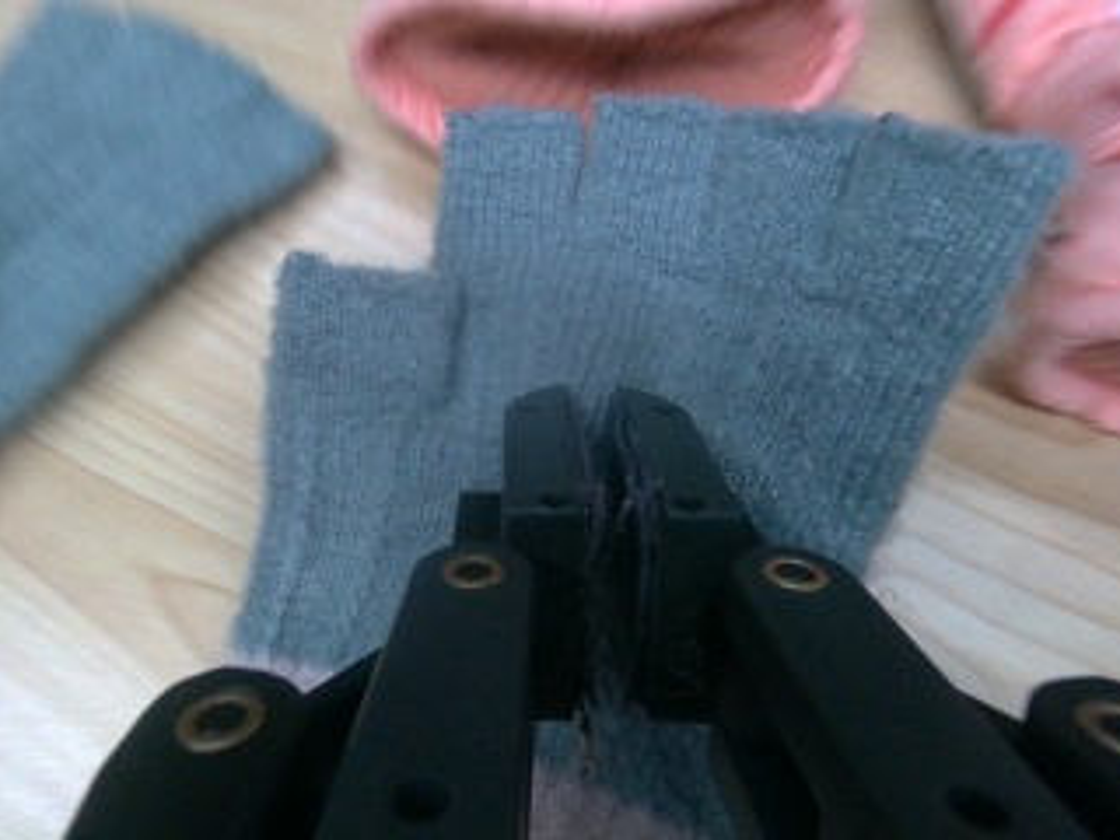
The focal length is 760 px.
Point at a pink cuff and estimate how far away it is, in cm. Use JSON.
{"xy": [449, 54], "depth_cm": 16.1}
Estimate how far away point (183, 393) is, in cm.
16.1
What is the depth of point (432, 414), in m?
0.109
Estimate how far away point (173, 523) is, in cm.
15.0
